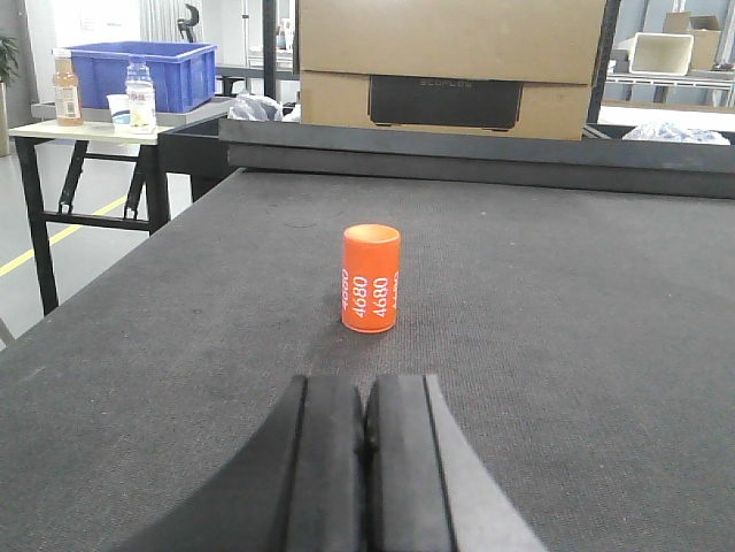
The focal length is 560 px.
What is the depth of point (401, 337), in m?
0.452
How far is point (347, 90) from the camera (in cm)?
96.6
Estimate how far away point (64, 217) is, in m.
1.524
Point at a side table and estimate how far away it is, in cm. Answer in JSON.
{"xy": [80, 124], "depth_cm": 152.5}
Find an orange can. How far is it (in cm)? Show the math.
Pixel: (371, 280)
Edges: (369, 333), (372, 225)
Apparent size = sqrt((372 - 369)**2 + (333 - 225)**2) = 108 px
Actual size ~ 8.7 cm
Depth = focal length * actual size / apparent size = 560 * 8.7 / 108 = 45.1 cm
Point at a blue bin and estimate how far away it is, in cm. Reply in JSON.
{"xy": [178, 78], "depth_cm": 152.6}
